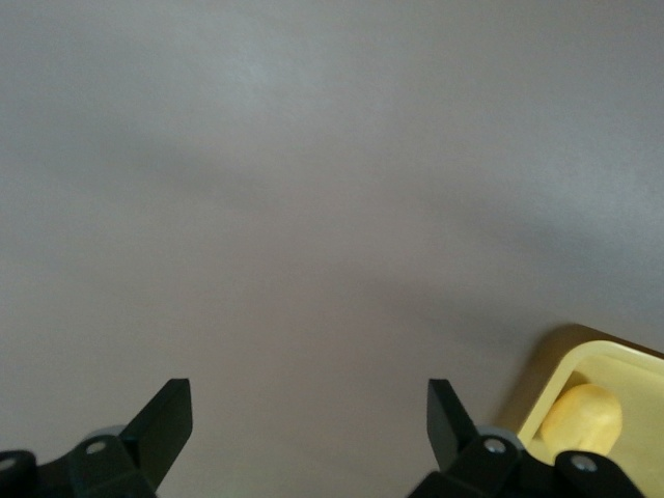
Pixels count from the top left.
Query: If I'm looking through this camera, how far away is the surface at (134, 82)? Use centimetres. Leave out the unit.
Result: 40.0
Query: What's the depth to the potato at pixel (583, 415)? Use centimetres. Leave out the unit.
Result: 37.4
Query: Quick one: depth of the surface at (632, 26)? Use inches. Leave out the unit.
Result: 12.9
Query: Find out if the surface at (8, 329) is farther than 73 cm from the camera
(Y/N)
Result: N
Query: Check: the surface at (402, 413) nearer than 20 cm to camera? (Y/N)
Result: N
